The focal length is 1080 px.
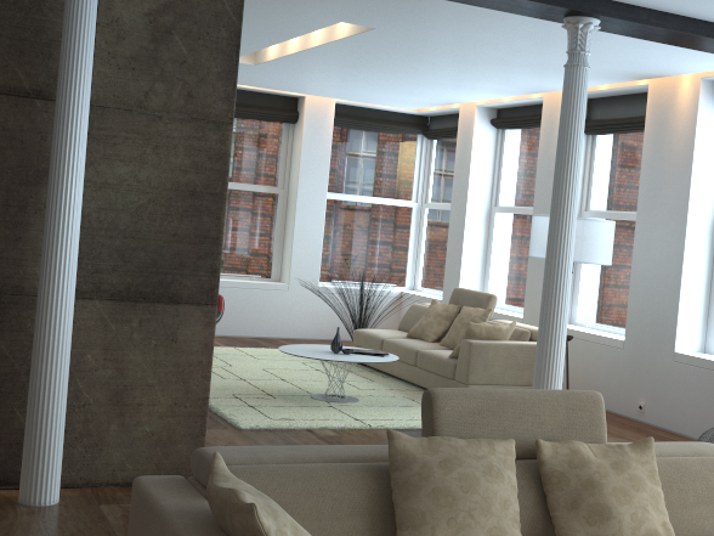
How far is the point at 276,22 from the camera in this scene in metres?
8.30

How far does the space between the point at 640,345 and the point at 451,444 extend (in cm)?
602

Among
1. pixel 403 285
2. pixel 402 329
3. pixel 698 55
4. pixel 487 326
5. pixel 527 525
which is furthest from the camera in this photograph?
pixel 403 285

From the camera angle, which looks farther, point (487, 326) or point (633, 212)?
point (633, 212)

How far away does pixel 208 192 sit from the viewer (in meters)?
5.94

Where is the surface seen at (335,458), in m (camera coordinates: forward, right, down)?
(3.84, -0.07, 0.68)

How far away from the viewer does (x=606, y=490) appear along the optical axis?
12.8 ft

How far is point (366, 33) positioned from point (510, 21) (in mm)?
1453

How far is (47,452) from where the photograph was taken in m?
5.42

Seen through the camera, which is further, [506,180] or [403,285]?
[403,285]

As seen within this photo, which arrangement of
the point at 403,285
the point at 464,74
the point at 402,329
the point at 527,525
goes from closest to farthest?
the point at 527,525 → the point at 464,74 → the point at 402,329 → the point at 403,285

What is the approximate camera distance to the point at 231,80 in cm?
595

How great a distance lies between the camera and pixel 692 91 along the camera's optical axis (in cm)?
899

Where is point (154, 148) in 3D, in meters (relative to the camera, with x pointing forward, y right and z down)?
(5.81, -1.08, -0.64)

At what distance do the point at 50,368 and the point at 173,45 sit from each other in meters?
1.81

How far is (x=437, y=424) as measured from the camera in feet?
12.9

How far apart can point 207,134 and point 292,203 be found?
24.8ft

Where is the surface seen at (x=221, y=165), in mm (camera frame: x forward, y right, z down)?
(5959, -740, -561)

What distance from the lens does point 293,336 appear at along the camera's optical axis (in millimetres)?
13443

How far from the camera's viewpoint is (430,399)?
13.0ft

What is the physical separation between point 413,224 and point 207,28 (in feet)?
28.3

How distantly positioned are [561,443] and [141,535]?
5.12 feet

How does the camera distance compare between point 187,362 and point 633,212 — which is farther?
point 633,212
